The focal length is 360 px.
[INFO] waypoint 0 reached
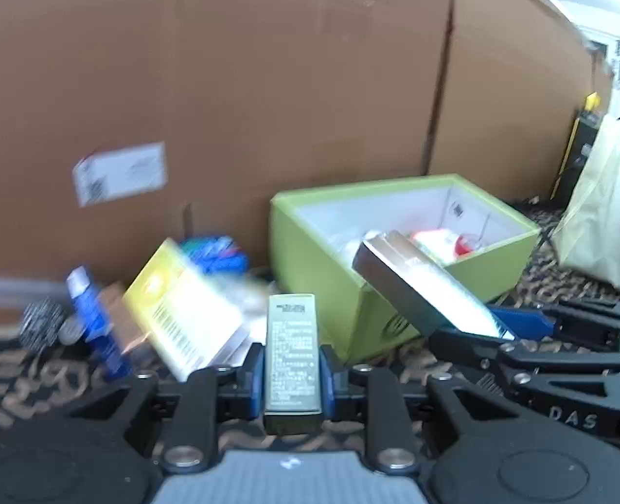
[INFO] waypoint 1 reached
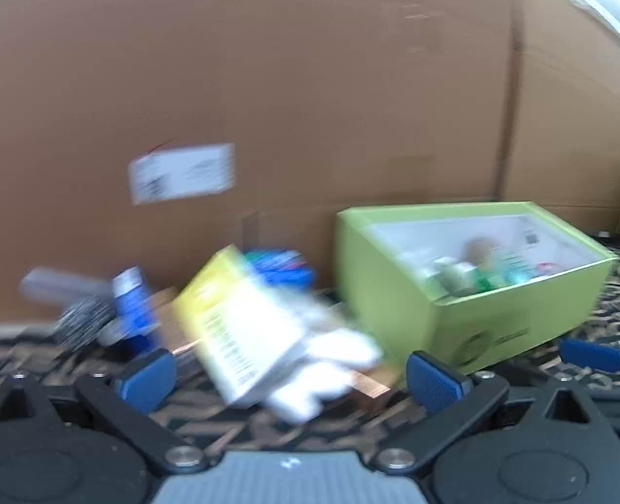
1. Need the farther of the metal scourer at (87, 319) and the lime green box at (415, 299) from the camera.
The metal scourer
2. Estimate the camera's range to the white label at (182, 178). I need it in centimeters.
28.9 cm
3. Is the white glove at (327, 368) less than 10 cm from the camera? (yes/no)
No
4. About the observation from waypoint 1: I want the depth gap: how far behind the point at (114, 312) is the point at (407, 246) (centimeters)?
7.0 cm
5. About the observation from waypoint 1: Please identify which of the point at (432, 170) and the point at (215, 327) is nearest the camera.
The point at (215, 327)
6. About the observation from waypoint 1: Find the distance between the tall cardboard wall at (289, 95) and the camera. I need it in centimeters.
28.9 cm
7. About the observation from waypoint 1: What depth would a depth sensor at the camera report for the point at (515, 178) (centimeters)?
42.5 cm
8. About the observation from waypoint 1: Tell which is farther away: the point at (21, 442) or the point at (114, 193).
The point at (114, 193)
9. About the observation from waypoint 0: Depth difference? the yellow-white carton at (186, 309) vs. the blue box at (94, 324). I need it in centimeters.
4.0 cm
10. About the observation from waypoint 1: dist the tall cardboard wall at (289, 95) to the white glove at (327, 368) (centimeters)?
22.4 cm
